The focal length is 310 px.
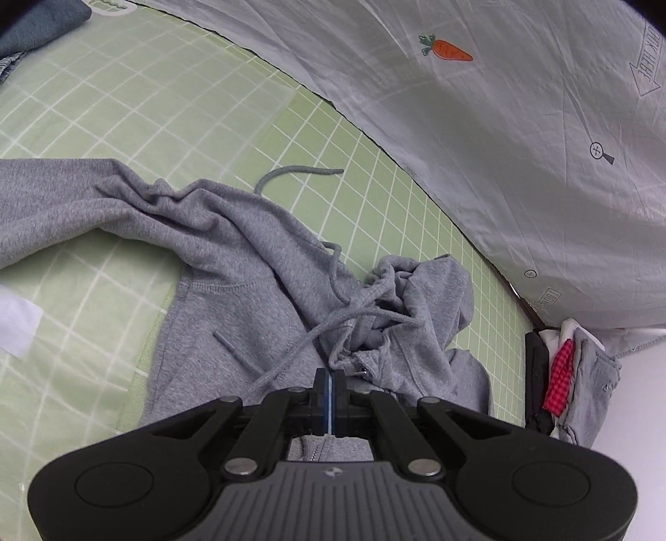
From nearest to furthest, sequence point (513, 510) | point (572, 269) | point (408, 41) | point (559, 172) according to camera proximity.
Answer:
point (513, 510) → point (408, 41) → point (559, 172) → point (572, 269)

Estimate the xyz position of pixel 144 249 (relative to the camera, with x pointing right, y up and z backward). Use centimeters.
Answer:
(-13.9, 4.1, -19.9)

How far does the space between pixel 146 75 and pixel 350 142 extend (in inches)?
10.80

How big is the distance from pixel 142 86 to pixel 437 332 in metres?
0.404

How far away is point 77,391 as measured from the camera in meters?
0.149

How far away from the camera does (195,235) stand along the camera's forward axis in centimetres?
21.3

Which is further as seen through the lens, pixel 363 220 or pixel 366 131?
pixel 366 131

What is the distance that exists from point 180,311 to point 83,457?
162 mm

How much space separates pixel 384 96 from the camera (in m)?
0.379

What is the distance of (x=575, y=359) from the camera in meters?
0.553

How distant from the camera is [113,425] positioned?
160 mm

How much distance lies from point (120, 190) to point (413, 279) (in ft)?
0.948

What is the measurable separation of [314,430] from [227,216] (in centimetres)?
18.3

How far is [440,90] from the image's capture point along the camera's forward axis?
1.116 ft

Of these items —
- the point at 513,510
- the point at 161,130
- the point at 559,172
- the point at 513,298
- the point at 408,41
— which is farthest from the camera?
the point at 513,298

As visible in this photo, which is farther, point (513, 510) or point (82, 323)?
point (82, 323)

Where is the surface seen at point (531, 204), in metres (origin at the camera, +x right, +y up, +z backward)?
(0.346, 0.173, -0.442)

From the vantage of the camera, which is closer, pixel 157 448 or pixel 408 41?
pixel 157 448

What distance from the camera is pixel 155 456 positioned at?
58 millimetres

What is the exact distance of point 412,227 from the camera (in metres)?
0.425

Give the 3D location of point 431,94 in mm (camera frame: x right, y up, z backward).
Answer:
(141, 297, -352)

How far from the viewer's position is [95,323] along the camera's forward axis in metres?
0.167

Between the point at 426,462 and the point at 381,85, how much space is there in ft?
1.530
